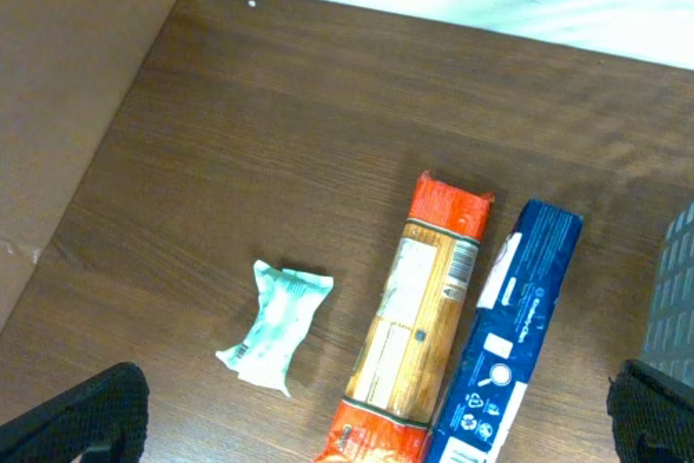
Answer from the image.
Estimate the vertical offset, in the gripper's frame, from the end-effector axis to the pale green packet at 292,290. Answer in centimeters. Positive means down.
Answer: 18.2
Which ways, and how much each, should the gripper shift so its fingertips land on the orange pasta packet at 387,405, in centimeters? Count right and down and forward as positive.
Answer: [-0.8, 25.1, 22.3]
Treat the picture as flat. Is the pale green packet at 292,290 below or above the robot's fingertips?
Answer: above
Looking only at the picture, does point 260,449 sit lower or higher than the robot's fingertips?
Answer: lower
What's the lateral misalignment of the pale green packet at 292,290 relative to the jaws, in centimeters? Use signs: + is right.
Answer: -10.4
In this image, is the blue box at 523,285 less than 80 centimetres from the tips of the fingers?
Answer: yes
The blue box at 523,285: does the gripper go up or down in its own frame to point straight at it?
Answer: down
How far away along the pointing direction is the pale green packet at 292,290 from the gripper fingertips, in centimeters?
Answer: 30.5
